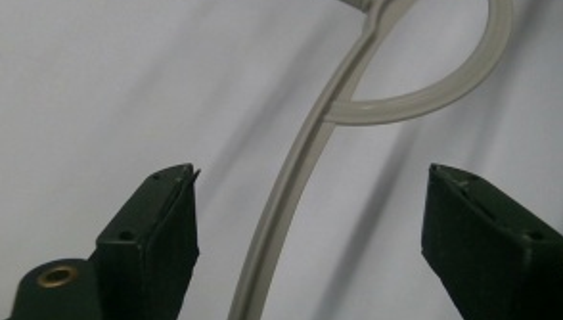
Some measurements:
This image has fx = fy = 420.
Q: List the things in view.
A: Two dark gripper fingers, a grey curved object with a loop, a pale background surface
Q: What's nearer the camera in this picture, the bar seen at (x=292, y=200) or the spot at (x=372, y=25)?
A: The bar seen at (x=292, y=200)
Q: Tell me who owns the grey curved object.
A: Can't tell from the photo.
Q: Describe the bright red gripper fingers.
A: The gripper fingers are black, not red.
